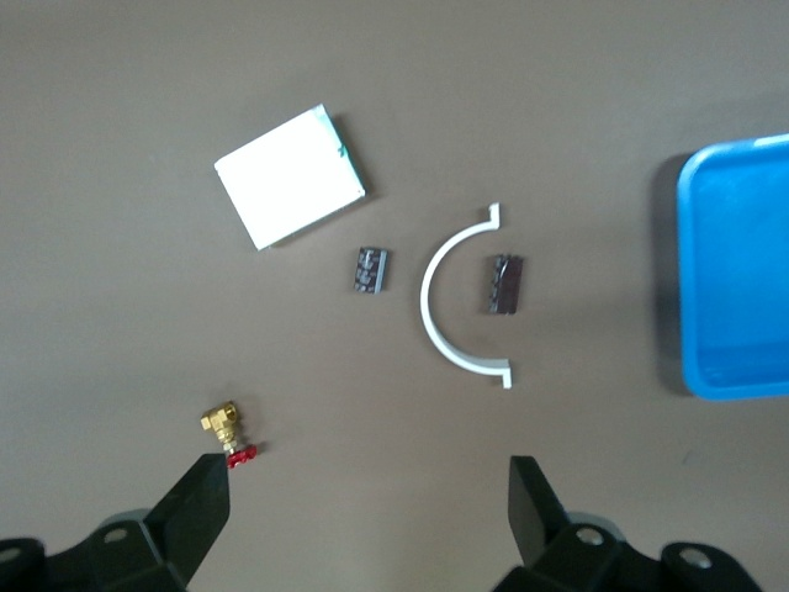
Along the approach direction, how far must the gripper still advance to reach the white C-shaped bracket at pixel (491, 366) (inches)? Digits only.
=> 14.3
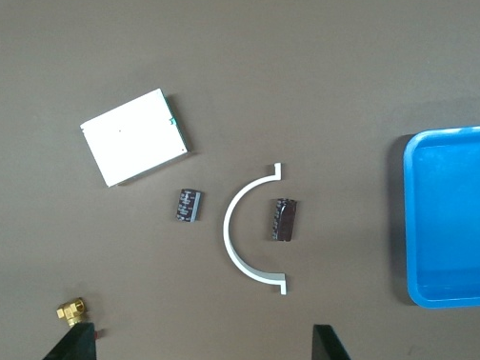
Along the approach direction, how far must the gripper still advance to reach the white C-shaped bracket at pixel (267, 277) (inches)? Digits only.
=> 15.7
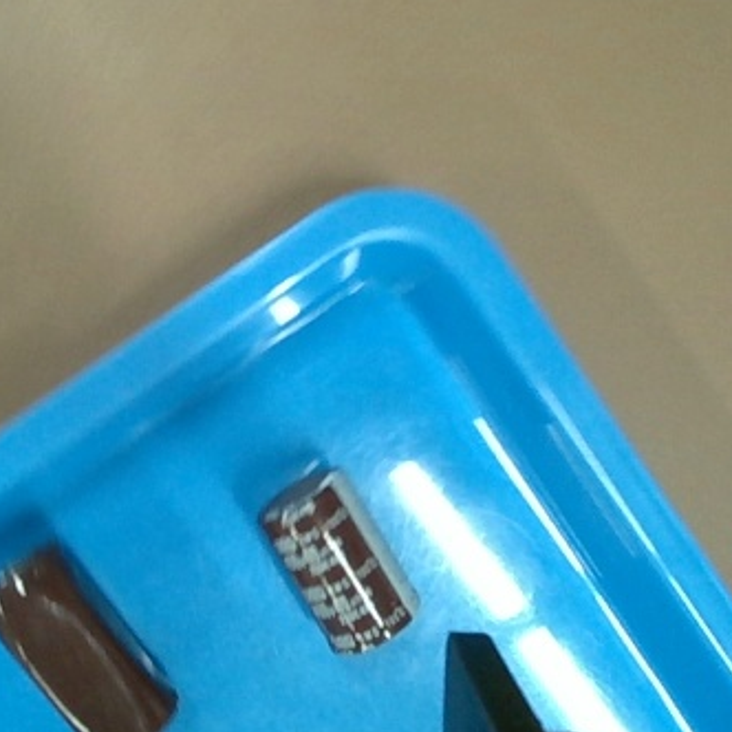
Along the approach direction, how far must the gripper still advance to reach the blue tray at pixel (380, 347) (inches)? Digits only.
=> 4.1
